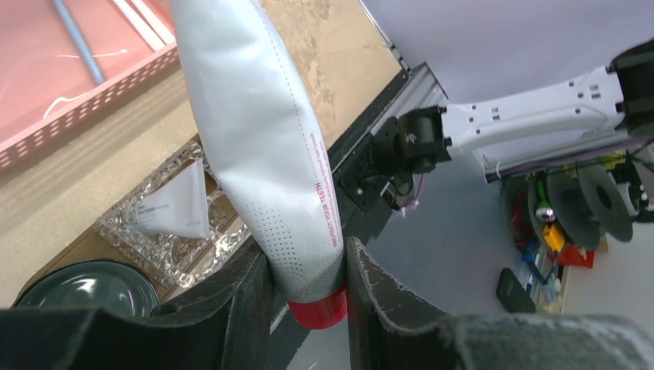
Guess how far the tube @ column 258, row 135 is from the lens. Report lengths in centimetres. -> about 9.8 centimetres
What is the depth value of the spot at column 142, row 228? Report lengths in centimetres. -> about 26.9 centimetres
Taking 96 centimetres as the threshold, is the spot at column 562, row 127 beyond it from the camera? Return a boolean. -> false
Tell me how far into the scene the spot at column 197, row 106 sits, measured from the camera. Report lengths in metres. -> about 0.095 metres
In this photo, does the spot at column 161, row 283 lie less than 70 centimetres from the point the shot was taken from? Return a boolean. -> true
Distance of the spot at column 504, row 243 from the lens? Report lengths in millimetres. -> about 781 millimetres
